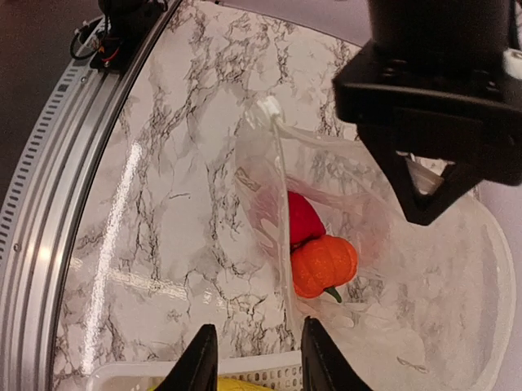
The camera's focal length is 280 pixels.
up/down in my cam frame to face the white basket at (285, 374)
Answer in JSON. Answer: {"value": "down"}
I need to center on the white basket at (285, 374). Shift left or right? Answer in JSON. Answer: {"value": "right"}
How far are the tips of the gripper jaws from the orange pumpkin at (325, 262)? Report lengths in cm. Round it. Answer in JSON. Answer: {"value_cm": 20}
